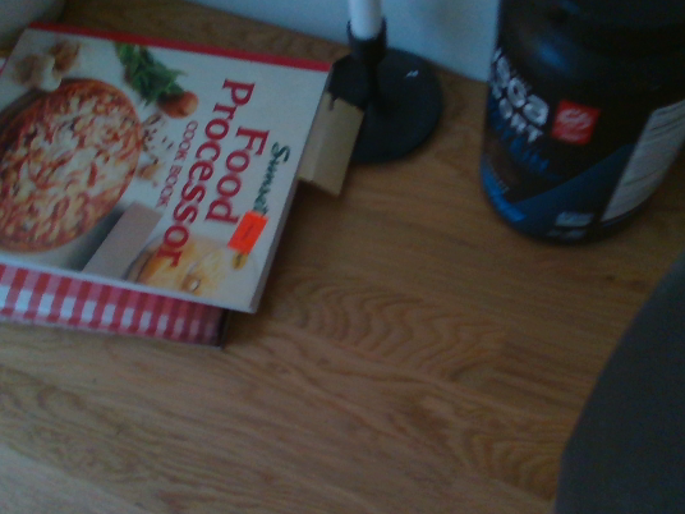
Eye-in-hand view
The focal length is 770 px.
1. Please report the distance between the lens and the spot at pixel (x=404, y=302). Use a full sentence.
Relative to the camera, the spot at pixel (x=404, y=302) sits at a depth of 559 millimeters.
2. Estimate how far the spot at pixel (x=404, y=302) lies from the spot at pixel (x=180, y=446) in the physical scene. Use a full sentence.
A straight line from the spot at pixel (x=180, y=446) to the spot at pixel (x=404, y=302) would be 185 millimeters long.
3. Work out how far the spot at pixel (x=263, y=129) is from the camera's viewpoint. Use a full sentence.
The depth of the spot at pixel (x=263, y=129) is 583 millimeters.
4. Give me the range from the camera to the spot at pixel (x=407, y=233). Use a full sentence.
The camera sees the spot at pixel (x=407, y=233) at a depth of 577 millimeters.
